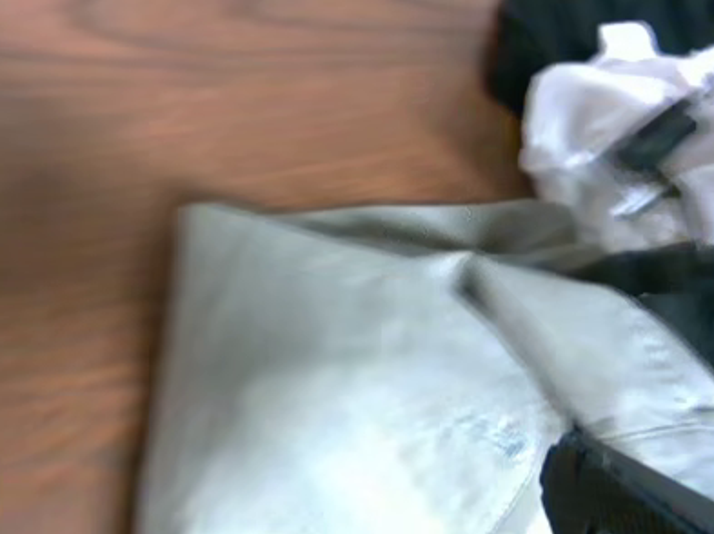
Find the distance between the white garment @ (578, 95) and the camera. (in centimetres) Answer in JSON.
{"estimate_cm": 39.9}
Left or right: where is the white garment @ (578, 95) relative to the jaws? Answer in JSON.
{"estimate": "right"}
